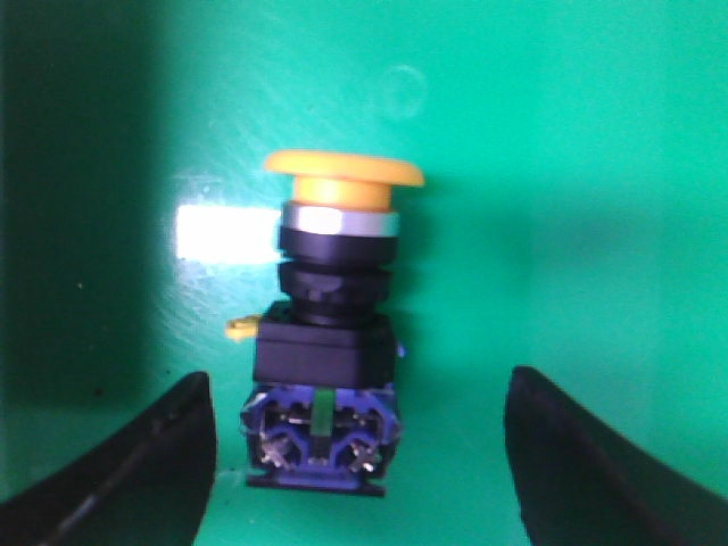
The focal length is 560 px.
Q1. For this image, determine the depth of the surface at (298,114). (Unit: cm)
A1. 16.4 centimetres

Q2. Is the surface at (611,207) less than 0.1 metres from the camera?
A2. Nope

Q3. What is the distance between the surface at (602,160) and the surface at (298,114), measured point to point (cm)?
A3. 9.2 centimetres

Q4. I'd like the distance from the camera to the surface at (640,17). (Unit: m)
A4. 0.170 metres

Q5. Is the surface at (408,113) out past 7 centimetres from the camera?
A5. Yep

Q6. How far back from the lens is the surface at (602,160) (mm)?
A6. 170 millimetres

